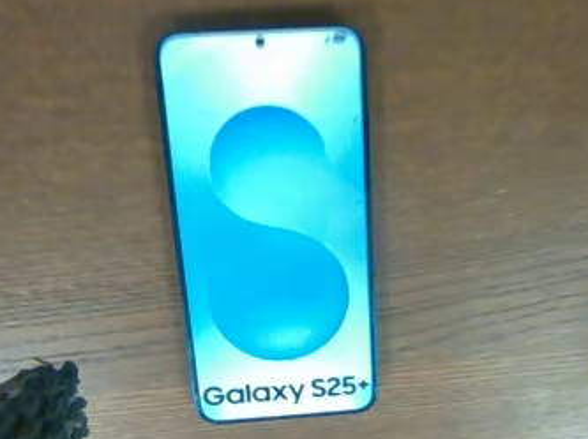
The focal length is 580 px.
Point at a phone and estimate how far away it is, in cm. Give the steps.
Pixel: (265, 117)
Opposite edges: (259, 31), (284, 416)
Apparent span = √((284 − 259)² + (416 − 31)²) = 386 px
Physical span ≈ 15.6 cm
Depth = focal length × physical span / apparent span = 580 × 15.6 / 386 = 23.4 cm
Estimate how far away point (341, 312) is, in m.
0.234
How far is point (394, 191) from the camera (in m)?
0.234
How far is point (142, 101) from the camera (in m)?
0.216
